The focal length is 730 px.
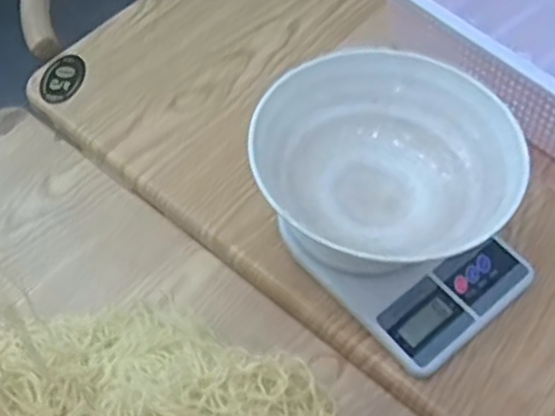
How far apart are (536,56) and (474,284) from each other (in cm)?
31.1

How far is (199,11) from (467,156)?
405 millimetres

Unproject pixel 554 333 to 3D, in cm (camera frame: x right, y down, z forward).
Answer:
(23.7, 10.8, 65.9)

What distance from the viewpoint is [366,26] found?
2.883 feet

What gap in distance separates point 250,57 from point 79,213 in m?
0.264

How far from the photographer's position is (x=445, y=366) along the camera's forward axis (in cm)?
63.5

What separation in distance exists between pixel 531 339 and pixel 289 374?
0.761 feet

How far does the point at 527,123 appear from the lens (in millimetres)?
744

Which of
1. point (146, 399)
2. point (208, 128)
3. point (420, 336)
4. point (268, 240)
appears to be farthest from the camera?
point (208, 128)

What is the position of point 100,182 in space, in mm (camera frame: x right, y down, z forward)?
(-188, -27, 764)

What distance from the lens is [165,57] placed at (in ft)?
2.801

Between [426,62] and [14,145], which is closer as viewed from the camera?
[426,62]

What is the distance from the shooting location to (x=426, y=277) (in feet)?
2.165

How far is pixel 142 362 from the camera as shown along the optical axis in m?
0.536

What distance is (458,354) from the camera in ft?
2.107

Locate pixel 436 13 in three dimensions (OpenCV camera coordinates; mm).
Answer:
(152, -188, 722)

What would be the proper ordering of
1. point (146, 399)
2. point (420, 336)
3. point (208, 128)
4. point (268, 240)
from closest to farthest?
point (146, 399) → point (420, 336) → point (268, 240) → point (208, 128)

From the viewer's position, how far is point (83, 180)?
30.10 inches

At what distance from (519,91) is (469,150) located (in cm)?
9.8

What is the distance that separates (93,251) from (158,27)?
1.033 ft

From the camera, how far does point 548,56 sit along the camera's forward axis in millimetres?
828

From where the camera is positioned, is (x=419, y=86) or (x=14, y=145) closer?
(x=419, y=86)

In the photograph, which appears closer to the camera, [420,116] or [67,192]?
[420,116]
